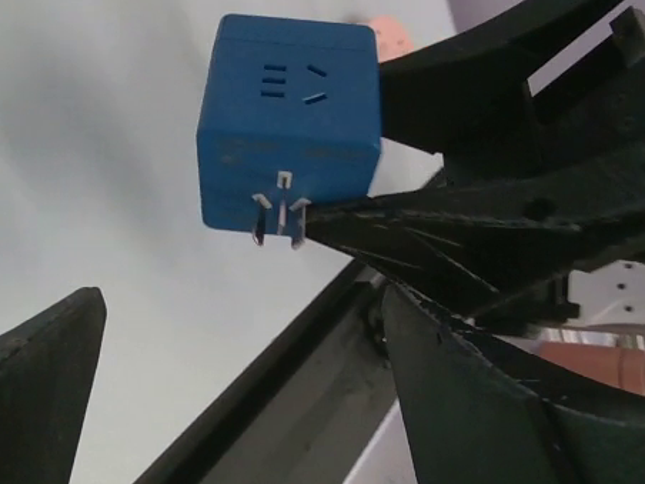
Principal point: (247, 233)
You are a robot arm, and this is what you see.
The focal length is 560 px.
Find the plug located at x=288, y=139 in the camera frame (x right, y up, z backward) and report its coordinates in m.
(0.013, 0.030, -0.179)
